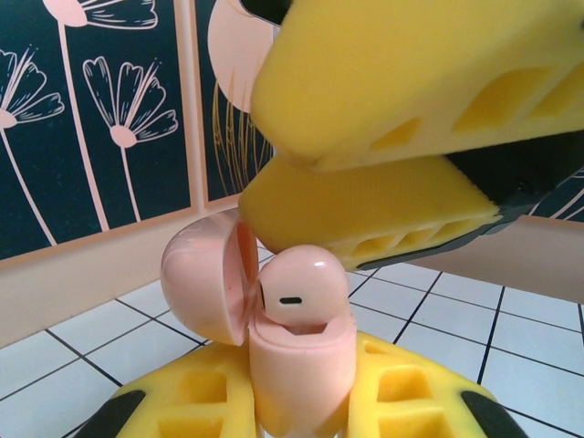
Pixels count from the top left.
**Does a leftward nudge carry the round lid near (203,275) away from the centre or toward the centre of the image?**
away from the centre

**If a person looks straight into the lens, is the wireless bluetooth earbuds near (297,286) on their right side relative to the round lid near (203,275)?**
no

